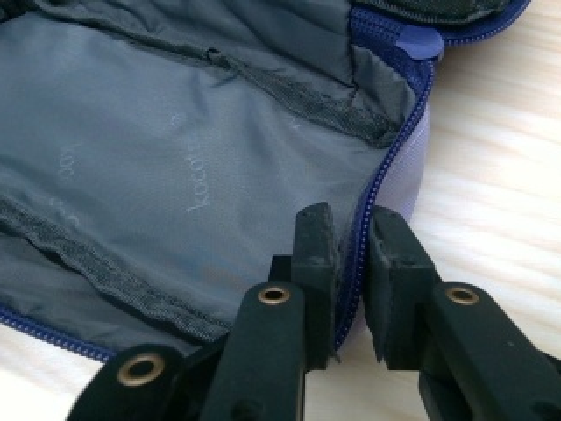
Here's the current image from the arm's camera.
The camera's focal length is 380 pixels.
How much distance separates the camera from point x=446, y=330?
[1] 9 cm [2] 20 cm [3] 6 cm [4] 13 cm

3

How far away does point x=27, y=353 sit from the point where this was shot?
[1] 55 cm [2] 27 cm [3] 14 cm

3

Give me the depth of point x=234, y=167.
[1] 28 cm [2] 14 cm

2

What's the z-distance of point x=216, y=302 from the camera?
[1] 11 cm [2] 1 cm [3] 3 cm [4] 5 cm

1

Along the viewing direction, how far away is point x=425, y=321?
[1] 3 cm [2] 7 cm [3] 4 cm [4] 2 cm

2

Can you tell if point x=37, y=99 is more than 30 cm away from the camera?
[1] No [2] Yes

1

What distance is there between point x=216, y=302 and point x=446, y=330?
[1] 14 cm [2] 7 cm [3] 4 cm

2

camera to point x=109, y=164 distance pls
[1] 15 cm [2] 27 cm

1

